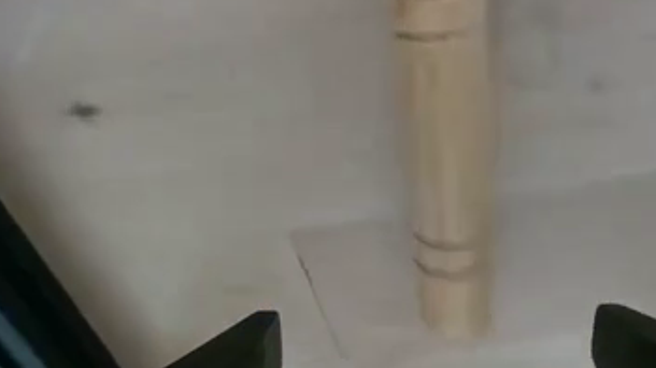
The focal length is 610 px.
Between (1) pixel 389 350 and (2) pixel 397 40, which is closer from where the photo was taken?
(2) pixel 397 40

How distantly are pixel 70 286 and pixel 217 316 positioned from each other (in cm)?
4.4

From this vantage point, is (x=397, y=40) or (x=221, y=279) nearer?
(x=397, y=40)

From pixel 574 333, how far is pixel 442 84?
8.7 centimetres

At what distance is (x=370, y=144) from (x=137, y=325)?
0.324 ft

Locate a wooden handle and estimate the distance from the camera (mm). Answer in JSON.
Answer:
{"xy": [442, 96], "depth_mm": 121}

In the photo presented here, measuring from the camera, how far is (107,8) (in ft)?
0.43

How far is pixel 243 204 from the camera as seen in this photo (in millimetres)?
154

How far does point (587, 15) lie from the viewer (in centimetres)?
11.5

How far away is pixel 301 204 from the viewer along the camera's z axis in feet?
0.50

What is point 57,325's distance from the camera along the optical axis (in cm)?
18.0

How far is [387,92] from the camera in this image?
12.9 cm

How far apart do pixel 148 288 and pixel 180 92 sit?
0.216ft

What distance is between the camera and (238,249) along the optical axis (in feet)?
0.54

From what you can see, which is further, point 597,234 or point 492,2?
point 597,234

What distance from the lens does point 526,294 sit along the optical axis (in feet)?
0.51

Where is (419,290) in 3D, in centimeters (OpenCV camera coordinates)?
(2.4, 2.8, 15.5)

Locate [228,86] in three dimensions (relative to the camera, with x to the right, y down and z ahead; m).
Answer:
(-0.021, -0.021, 0.137)
